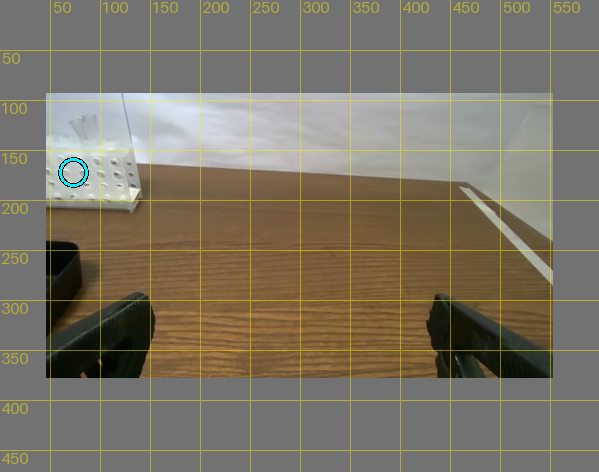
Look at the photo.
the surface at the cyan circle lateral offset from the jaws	30 centimetres to the left
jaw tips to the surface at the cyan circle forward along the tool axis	30 centimetres
